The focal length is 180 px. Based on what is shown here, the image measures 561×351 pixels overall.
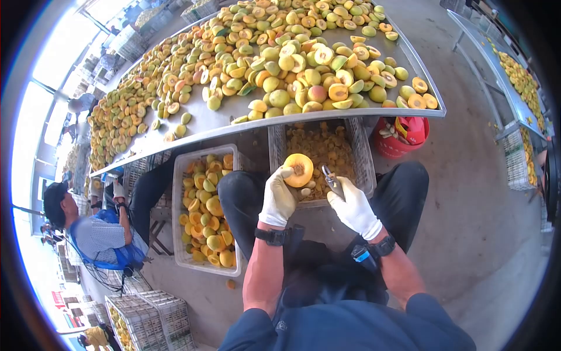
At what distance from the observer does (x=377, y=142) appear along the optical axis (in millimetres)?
750

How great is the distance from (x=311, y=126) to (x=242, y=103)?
0.419 metres

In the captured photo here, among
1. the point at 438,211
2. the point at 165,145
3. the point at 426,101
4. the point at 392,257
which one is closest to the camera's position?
the point at 392,257

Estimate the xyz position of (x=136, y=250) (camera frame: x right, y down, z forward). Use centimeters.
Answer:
(-76.3, 35.4, 62.2)

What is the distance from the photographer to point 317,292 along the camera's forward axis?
0.360 m

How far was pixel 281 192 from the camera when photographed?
380mm

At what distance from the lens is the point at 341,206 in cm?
35.1

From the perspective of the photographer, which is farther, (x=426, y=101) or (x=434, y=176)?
(x=434, y=176)

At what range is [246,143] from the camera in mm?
950

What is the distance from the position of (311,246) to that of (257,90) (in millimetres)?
549

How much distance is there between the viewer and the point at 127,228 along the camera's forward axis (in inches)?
22.95

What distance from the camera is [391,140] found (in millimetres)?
639

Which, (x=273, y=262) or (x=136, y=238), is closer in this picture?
(x=273, y=262)

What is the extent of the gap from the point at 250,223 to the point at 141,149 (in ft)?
2.266

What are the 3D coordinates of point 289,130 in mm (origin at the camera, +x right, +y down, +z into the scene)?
(14, -260, 905)

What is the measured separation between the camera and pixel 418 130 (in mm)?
521

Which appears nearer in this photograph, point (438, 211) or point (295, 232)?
point (295, 232)

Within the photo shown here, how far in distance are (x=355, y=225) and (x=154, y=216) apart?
1267 millimetres

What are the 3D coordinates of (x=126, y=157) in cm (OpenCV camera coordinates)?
(-86.8, -12.7, 67.8)

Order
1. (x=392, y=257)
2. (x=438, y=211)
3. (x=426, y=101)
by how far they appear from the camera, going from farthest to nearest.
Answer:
(x=438, y=211), (x=426, y=101), (x=392, y=257)

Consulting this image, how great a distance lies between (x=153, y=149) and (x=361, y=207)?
785 millimetres

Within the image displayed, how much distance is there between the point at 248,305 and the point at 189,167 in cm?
69.4

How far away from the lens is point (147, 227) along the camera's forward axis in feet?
2.335
